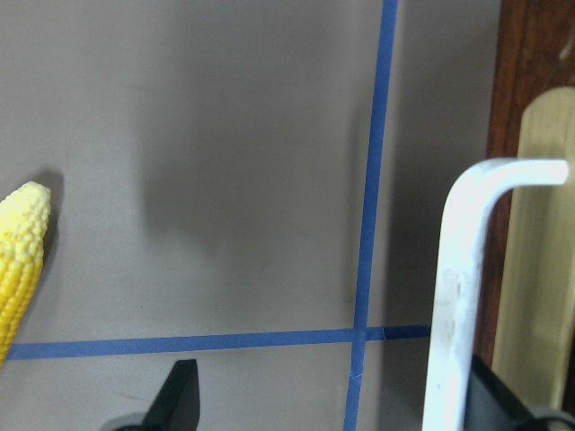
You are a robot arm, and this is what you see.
<question>Moving the corn at x=24, y=211 toward the white handle at x=473, y=195: is that a move to the left or to the right in this view?</question>
<answer>right</answer>
<question>quick depth q: does the corn at x=24, y=211 need to go farther from the cam or closer to the cam to get to the white handle at x=473, y=195?</question>
<answer>closer</answer>
<question>If the gripper has to get away from the white handle at x=473, y=195, which way should it move vertically in the image, down or up?</question>
<answer>down</answer>
